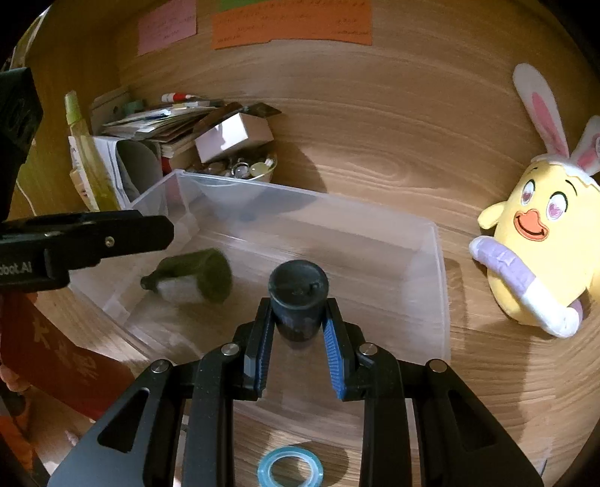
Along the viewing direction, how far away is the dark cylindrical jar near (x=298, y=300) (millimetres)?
Looks like 95 mm.
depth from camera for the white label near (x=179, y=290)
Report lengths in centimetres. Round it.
It's roughly 15 cm from the lens.
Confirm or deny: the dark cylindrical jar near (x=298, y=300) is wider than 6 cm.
Nope.
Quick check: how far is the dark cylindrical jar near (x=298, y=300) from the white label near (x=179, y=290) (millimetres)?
105 mm or so.
